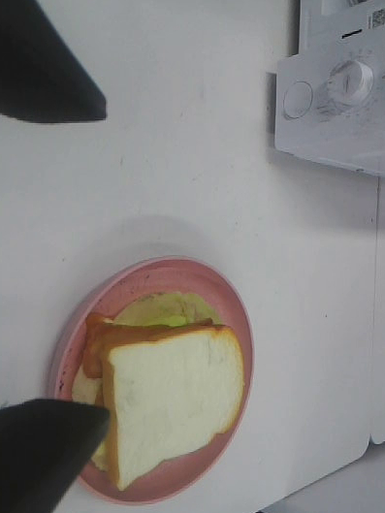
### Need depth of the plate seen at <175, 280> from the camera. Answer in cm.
Approx. 43.4 centimeters

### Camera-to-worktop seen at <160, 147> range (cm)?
Approx. 43.7 centimeters

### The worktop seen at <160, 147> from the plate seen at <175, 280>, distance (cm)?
Approx. 12.1 centimeters

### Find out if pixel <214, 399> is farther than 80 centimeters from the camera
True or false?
False

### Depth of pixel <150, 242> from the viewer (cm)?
Approx. 43.3 centimeters

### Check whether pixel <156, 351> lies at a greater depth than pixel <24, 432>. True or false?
True

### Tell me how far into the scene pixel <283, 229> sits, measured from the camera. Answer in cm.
Approx. 55.6 centimeters

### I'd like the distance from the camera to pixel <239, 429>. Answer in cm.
Approx. 51.8 centimeters

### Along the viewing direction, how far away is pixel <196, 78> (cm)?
Approx. 46.3 centimeters

